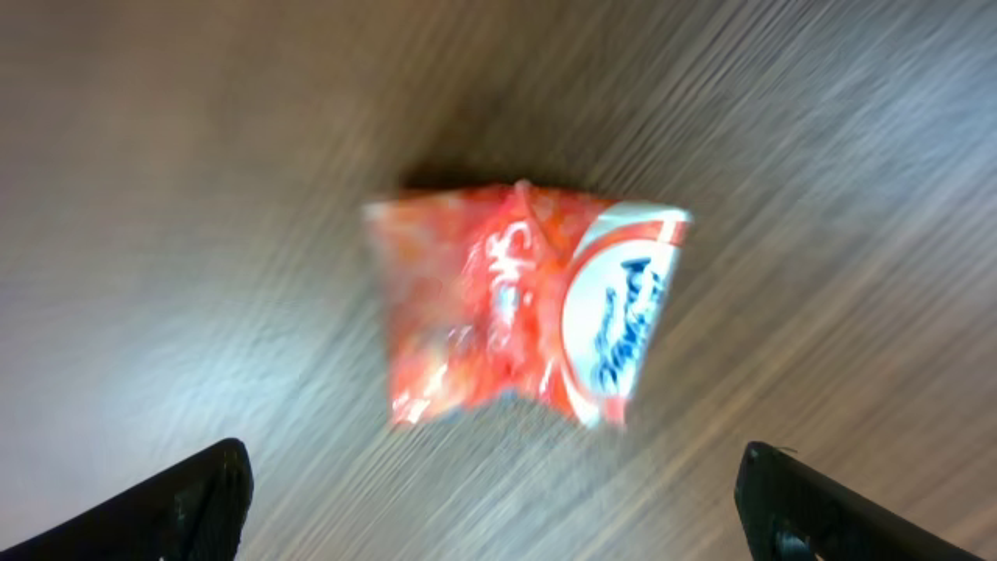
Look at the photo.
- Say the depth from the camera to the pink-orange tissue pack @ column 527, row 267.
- In camera coordinates, the pink-orange tissue pack @ column 527, row 267 has a depth of 116 mm.
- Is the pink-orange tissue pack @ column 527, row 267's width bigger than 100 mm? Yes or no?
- no
